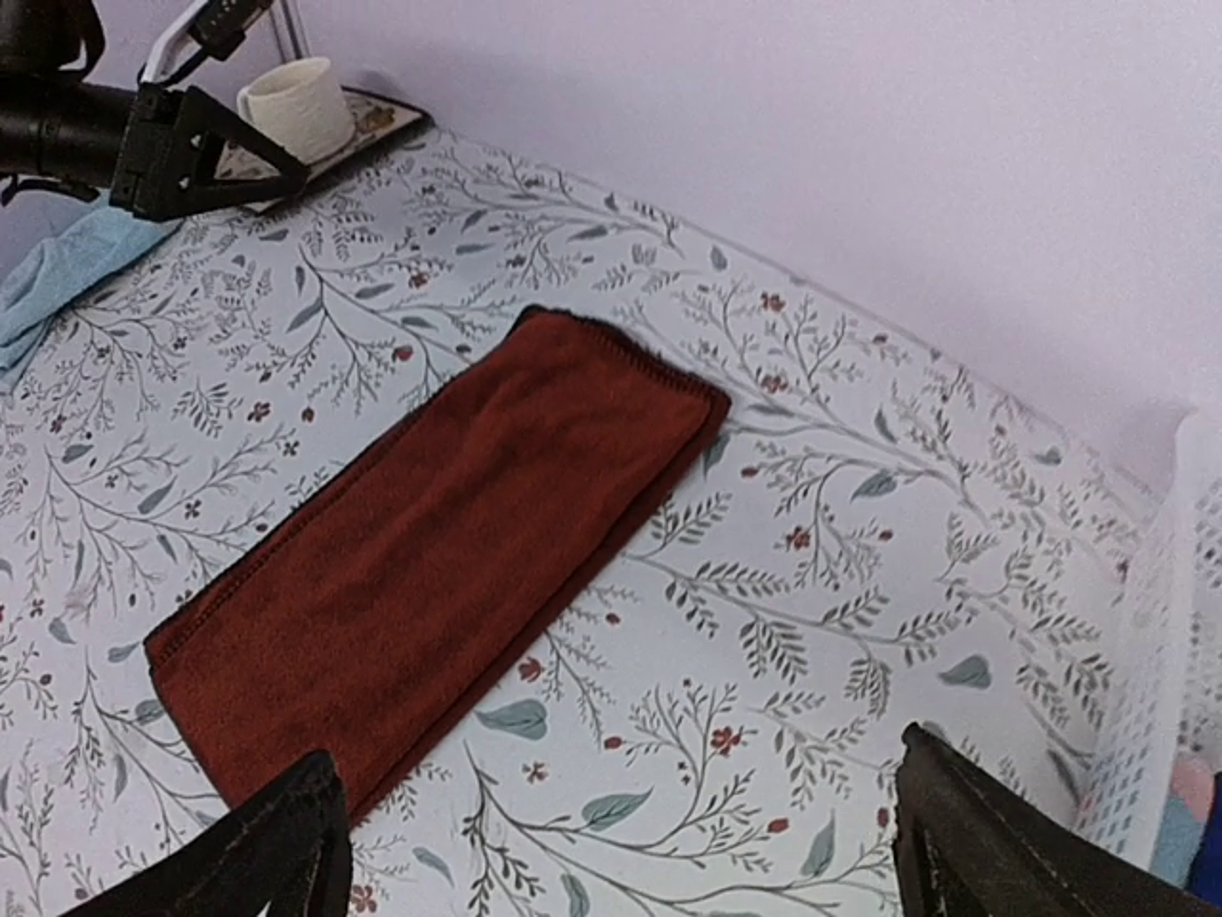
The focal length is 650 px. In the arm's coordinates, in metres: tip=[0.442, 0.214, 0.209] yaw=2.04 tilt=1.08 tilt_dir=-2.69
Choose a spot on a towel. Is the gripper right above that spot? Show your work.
Towel: at (363, 629)
Going straight down, the gripper lands at: (609, 841)
Offset right in the image ≈ -0.119 m
Offset up in the image ≈ 0.095 m
Image right, in the arm's axes = (cos(yaw), sin(yaw)) = (cos(2.04), sin(2.04)) = (-0.452, 0.892)
Image up, in the arm's axes = (-sin(yaw), cos(yaw)) = (-0.892, -0.452)
Move = offset right * image right + offset up * image up = -0.119 * (-0.452, 0.892) + 0.095 * (-0.892, -0.452) = (-0.031, -0.149) m
New position = tip + move = (0.442, 0.214) + (-0.031, -0.149) = (0.411, 0.065) m
Distance to move = sqrt((-0.031)^2 + (-0.149)^2) = 0.152 m
Lined up (within 0.02 m)? 0.152 >= 0.02, so no
